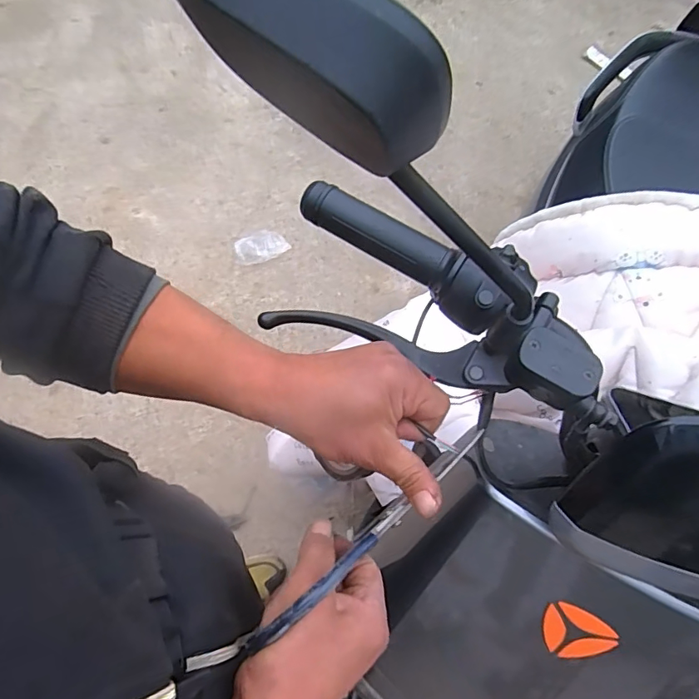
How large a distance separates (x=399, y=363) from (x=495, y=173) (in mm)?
1674

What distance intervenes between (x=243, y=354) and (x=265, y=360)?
1.5 centimetres

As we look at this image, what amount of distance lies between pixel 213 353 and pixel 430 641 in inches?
30.76

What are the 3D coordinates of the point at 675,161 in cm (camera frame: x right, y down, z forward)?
(56.1, -32.3, 84.8)

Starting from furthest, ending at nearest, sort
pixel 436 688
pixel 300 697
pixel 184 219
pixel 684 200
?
pixel 184 219 > pixel 436 688 > pixel 684 200 > pixel 300 697

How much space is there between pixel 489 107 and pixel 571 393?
1.900 m

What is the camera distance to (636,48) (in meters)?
0.983

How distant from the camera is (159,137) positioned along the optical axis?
1.740m

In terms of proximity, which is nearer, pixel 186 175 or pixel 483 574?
pixel 483 574

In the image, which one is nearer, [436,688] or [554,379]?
[554,379]

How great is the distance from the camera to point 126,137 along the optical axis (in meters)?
1.749

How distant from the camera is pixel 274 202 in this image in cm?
164.9

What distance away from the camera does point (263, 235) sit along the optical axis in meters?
1.548

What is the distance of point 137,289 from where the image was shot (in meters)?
0.309

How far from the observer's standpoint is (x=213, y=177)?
5.451 feet

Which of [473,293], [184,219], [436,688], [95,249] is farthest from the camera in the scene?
[184,219]

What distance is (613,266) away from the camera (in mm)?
739

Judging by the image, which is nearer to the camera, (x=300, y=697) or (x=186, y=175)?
(x=300, y=697)

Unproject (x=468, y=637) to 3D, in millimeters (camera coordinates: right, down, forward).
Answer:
(195, 475, 811)

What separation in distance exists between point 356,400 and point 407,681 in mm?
769

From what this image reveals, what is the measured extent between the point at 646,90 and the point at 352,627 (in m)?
1.022

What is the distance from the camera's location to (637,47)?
982 mm

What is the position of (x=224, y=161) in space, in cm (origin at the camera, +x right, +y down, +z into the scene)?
(-42.7, -63.9, 167.9)
